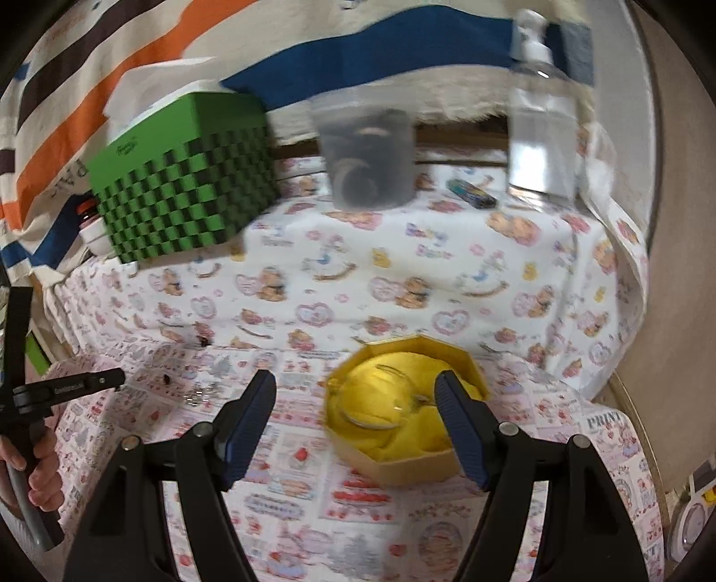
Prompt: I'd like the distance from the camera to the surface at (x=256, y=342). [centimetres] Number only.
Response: 30.0

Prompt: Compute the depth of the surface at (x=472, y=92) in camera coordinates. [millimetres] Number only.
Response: 172

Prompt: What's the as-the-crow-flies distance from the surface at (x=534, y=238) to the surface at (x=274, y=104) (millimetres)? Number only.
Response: 291

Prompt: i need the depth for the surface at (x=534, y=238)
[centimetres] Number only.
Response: 18.4

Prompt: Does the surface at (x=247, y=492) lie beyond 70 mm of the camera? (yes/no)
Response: Yes.

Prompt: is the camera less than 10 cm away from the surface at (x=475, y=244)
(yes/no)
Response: No.

